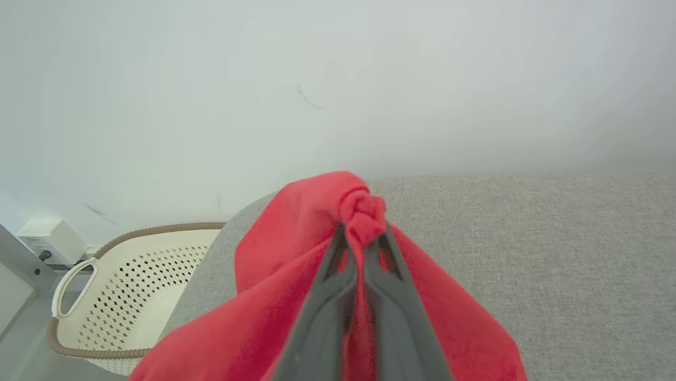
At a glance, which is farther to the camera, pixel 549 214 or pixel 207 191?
pixel 207 191

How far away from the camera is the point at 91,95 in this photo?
1.509 feet

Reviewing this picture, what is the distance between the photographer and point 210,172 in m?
0.508

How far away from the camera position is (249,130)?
1.492 ft

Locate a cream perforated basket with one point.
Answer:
(128, 291)

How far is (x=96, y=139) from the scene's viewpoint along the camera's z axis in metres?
0.504

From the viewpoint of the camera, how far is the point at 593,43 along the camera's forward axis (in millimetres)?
327

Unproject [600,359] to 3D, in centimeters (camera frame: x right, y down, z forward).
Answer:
(12.1, 7.8, 15.5)

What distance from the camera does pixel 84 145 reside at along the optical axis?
0.514 meters

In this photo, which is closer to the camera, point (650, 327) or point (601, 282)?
point (650, 327)

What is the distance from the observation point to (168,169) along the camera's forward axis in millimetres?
518

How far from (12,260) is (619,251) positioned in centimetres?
93.0

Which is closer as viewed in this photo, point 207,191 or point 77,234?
point 207,191

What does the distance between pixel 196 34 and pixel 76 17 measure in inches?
5.55

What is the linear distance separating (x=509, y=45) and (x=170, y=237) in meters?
0.513

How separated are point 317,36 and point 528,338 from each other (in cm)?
32.8

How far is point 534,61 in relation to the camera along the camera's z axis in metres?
0.348

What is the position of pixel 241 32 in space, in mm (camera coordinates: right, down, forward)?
(-103, -167, 381)
